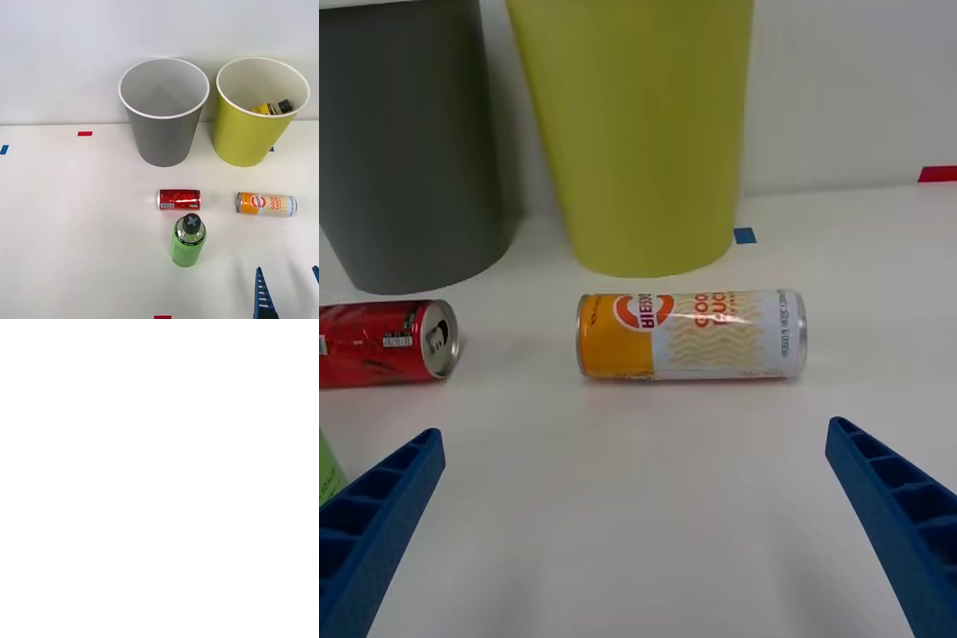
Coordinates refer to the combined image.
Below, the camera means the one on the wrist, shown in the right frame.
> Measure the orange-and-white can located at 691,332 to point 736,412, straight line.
Best guess: 52 mm.
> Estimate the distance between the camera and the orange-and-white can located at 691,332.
I'd say 300 mm.
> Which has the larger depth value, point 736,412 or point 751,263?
I think point 751,263.
